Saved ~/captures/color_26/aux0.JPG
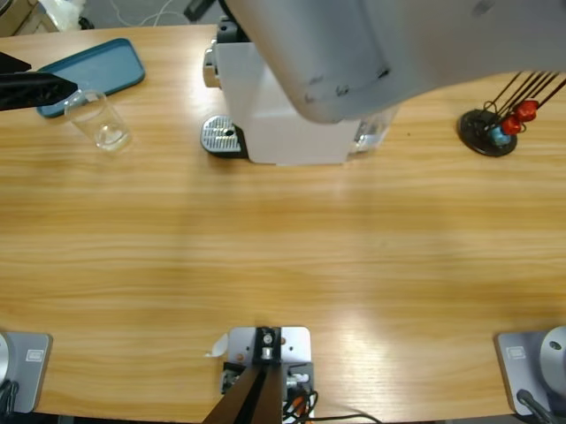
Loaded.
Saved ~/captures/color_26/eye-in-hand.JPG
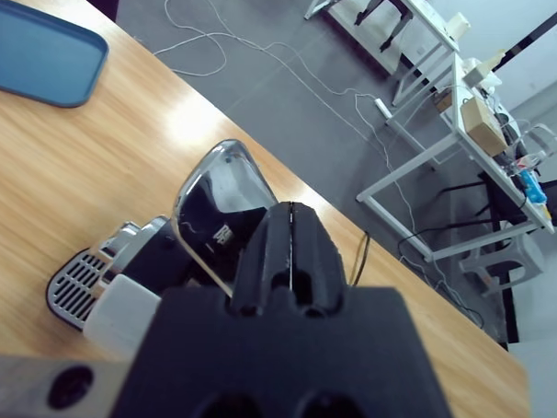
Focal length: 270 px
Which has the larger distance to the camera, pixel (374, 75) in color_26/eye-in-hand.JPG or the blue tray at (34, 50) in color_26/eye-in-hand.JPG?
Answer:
pixel (374, 75) in color_26/eye-in-hand.JPG
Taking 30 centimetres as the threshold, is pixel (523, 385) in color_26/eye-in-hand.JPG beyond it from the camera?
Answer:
yep
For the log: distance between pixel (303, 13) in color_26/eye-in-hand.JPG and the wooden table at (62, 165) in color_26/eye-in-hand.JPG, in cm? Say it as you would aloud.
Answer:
three hundred twenty-seven centimetres
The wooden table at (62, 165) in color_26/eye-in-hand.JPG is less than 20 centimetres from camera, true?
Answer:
nope
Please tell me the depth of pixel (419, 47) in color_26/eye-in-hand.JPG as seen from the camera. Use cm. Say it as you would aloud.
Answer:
three hundred fifty-eight centimetres
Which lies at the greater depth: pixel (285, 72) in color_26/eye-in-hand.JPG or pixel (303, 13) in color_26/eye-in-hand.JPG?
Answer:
pixel (303, 13) in color_26/eye-in-hand.JPG
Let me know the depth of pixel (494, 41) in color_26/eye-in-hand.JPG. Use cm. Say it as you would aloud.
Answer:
three hundred thirty-eight centimetres
